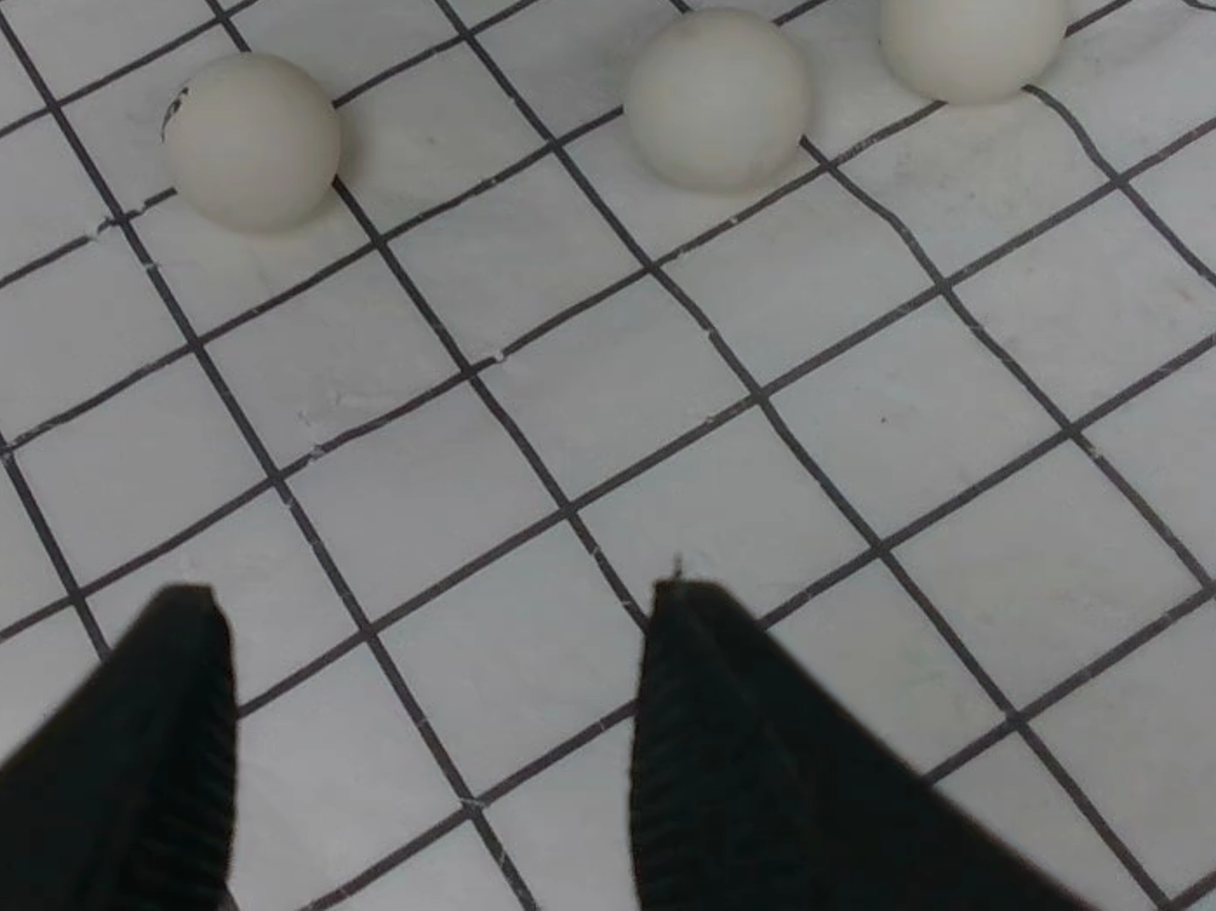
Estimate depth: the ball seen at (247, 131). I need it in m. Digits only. 0.336
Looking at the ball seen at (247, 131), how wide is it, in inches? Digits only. 1.5
